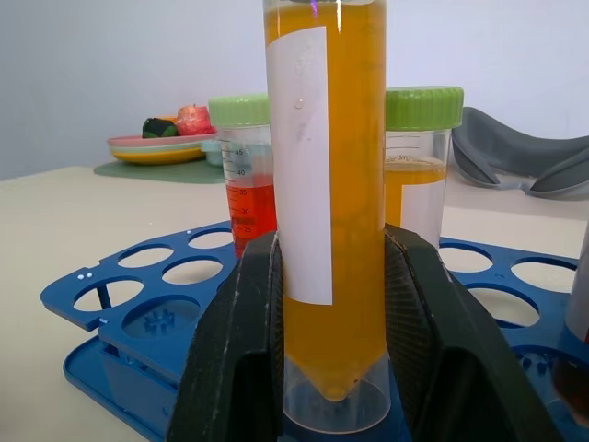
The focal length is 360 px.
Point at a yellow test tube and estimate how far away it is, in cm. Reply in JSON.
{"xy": [324, 45], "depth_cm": 7.0}
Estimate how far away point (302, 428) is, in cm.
9.4
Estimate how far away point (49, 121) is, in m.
0.86
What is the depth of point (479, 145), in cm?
45.9
